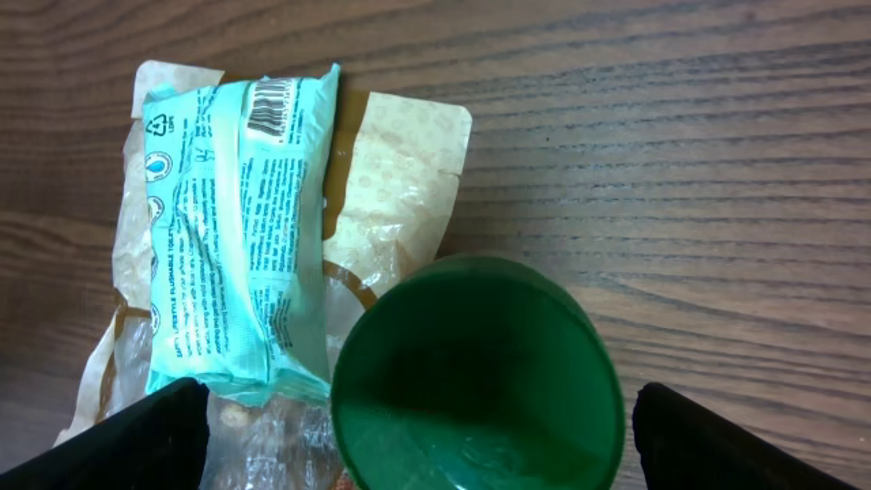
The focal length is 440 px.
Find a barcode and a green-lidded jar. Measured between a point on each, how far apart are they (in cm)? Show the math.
Barcode: pixel (267, 121), depth ≈ 15.9 cm
Green-lidded jar: pixel (479, 399), depth ≈ 9.7 cm
Gap in the image plane ≈ 10.5 cm
Depth gap = 15.9 − 9.7 = 6.2 cm
Straight-line distance = √(gap in the image plane² + depth gap²) = √(10.5² + 6.2²) = 12.2 cm
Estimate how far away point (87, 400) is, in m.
0.188
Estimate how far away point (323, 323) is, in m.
0.168
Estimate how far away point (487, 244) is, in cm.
17.9
